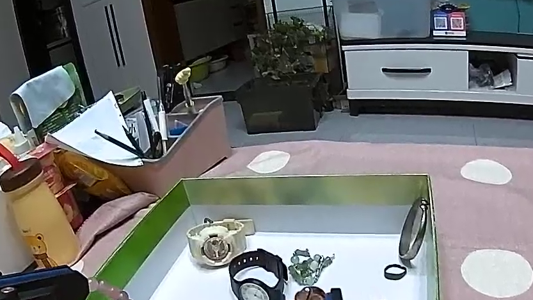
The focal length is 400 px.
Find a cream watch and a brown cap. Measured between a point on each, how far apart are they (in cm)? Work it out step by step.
Cream watch: at (215, 243), depth ~ 39.8 cm
Brown cap: at (13, 179), depth ~ 37.3 cm
Gap across the image ~ 26.5 cm
Depth gap = 39.8 - 37.3 = 2.5 cm
Total distance = sqrt(gap across the image**2 + depth gap**2) = sqrt(26.5**2 + 2.5**2) = 26.6 cm
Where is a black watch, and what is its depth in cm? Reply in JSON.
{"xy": [251, 292], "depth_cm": 33.6}
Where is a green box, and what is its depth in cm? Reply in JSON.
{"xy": [354, 214], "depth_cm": 41.0}
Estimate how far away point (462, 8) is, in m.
1.666
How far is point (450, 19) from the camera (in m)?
1.654
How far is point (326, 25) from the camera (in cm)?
202.4
